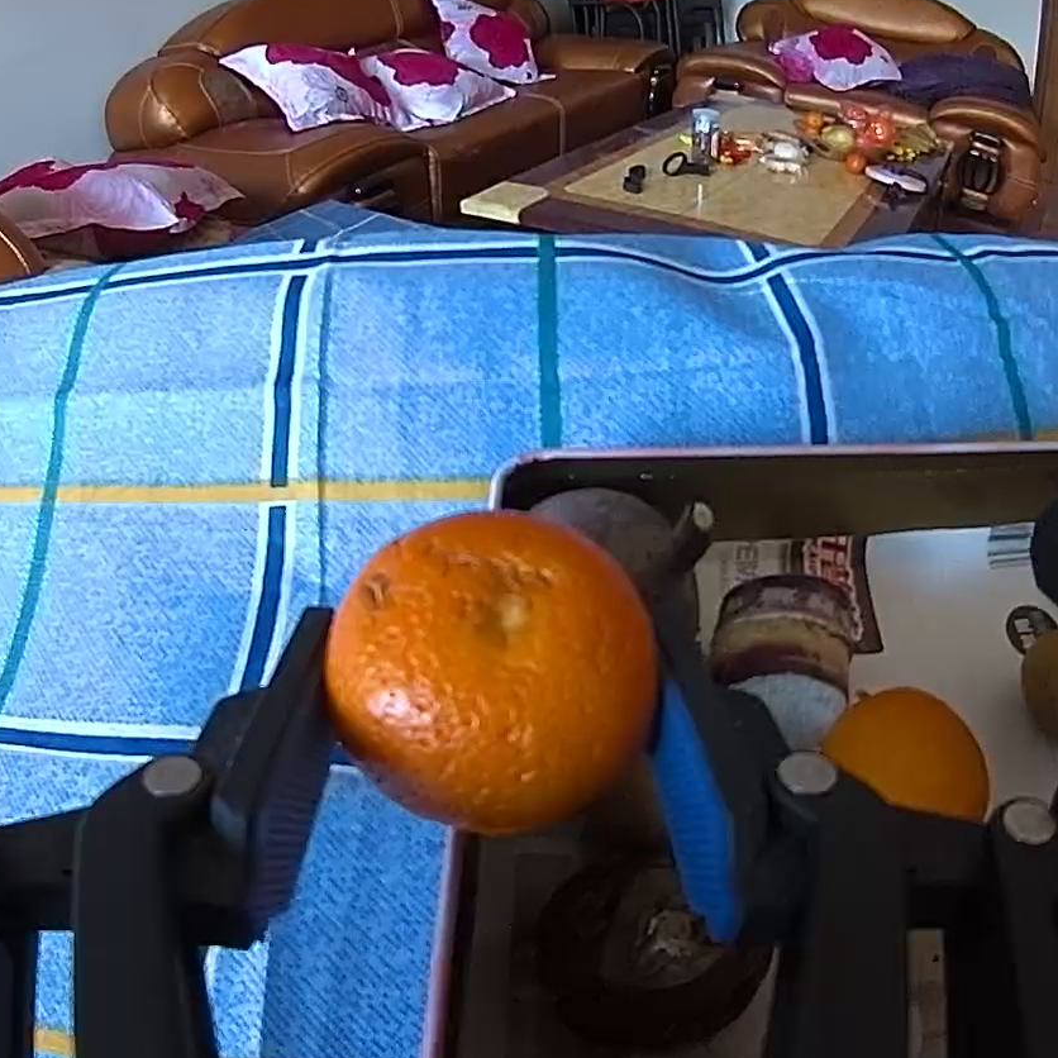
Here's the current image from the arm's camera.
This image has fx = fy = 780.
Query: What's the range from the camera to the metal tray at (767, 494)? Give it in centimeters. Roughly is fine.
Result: 19 cm
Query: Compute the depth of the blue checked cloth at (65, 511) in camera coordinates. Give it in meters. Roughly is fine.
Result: 0.21 m
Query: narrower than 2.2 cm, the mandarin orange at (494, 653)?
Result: no
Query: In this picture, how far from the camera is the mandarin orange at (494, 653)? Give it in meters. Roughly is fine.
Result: 0.09 m
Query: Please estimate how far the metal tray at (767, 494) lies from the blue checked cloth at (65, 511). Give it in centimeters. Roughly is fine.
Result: 20 cm
